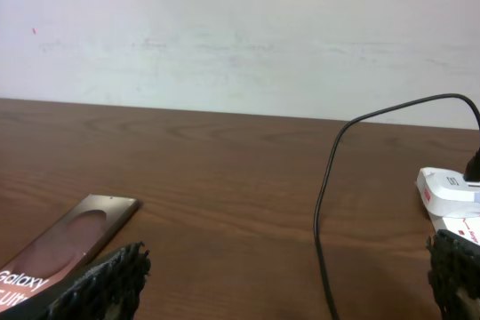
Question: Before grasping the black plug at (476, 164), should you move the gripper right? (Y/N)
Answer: Y

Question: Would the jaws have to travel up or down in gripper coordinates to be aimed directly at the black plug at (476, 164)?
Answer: Shift down.

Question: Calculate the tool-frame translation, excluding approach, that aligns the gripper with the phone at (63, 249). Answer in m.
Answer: It's 0.229 m to the left and 0.143 m down in the gripper's frame.

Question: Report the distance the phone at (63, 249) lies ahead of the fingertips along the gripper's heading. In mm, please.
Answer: 164 mm from the fingertips.

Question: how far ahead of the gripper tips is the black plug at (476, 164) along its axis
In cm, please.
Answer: 20.8 cm ahead.

